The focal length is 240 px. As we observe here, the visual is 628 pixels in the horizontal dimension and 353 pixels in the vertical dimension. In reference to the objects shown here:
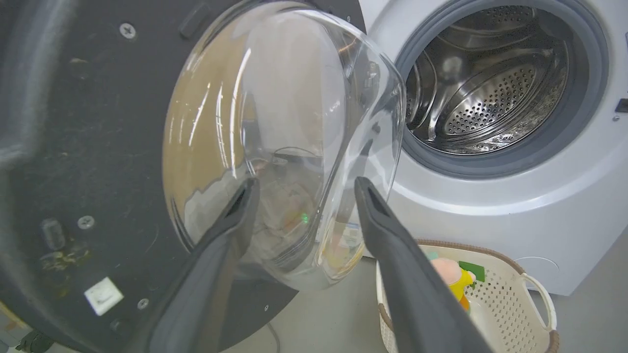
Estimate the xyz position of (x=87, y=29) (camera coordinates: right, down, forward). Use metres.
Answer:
(-0.113, -0.071, 0.114)

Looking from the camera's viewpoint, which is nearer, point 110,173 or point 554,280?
point 110,173

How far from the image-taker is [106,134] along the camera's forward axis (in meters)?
0.13

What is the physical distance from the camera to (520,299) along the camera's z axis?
0.47 m

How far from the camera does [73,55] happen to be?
0.11 m

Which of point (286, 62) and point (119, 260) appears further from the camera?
point (286, 62)

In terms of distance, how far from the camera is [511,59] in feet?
2.15

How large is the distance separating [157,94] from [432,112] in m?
0.85

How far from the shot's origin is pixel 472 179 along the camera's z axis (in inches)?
19.78

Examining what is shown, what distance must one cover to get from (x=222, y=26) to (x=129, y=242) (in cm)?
16.2

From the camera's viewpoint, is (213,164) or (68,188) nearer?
(68,188)

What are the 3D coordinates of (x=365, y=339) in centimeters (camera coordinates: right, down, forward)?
(12.1, 38.5, 53.8)

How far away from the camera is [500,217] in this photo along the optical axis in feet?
1.64

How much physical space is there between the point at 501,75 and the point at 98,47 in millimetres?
905

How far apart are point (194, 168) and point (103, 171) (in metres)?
0.05

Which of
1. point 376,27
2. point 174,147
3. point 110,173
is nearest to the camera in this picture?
point 110,173

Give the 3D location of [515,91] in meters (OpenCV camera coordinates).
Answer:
(0.594, -0.230, 0.679)

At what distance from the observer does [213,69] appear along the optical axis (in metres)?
0.17

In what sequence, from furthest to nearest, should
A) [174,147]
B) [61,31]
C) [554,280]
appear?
[554,280] → [174,147] → [61,31]

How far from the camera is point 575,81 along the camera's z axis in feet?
1.21

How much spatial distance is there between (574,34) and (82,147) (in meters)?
0.58

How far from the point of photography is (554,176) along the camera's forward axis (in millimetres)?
442

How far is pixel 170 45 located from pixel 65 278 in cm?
14.9
